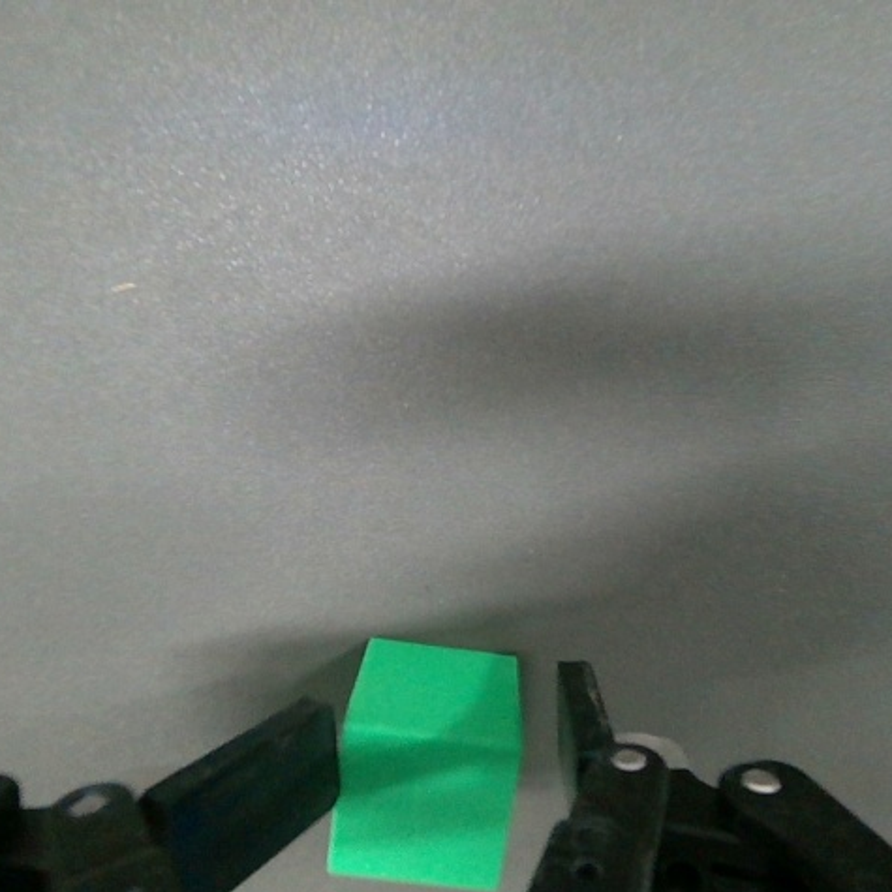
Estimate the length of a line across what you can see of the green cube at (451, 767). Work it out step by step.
True size ≈ 3.4 cm
Edges: (340, 755), (519, 775)
Size in the image = √((519 − 340)² + (775 − 755)²) = 180 px
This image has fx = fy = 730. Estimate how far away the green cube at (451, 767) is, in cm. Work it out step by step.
Depth = focal length × true size ÷ size in the image = 730 × 3.4 ÷ 180 = 13.8 cm
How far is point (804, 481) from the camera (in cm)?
15.6
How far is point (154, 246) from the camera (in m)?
0.14
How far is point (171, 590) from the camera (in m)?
0.16
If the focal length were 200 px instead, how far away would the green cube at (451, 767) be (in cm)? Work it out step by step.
Depth = focal length × true size ÷ size in the image = 200 × 3.4 ÷ 180 = 3.8 cm
